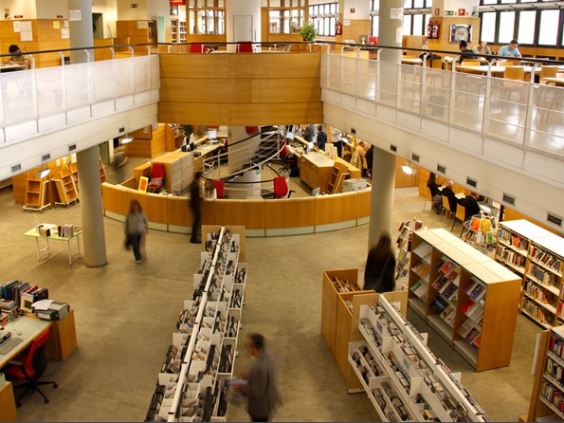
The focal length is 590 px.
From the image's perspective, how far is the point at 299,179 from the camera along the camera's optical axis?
71.3ft

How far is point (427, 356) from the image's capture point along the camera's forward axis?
24.2 feet

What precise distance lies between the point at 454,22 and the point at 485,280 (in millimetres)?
13585

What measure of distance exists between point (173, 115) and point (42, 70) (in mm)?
4882

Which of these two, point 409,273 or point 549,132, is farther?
point 409,273

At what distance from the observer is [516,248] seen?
1181cm

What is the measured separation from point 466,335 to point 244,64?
7433 mm

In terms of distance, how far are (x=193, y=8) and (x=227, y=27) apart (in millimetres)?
5642

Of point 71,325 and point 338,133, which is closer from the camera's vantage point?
point 71,325

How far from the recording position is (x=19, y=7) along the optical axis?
64.4 ft

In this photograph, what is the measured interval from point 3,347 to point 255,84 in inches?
309

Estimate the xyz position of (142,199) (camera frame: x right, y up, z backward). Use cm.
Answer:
(-391, 33, -1631)

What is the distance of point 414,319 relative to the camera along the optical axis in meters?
11.6

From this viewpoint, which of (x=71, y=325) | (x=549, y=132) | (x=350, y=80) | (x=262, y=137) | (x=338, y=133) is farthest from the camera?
(x=338, y=133)

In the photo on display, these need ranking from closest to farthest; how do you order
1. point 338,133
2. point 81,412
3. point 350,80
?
point 81,412
point 350,80
point 338,133

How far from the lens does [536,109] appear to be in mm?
6854

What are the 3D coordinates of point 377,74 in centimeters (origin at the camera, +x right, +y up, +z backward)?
(167, 240, -1041)

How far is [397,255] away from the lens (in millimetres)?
14034

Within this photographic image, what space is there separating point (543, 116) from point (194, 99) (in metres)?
8.65

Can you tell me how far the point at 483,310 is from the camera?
31.3 ft

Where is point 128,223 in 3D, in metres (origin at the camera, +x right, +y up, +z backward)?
(-3.56, -0.27, -13.45)

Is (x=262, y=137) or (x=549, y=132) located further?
(x=262, y=137)

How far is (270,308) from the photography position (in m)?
11.7
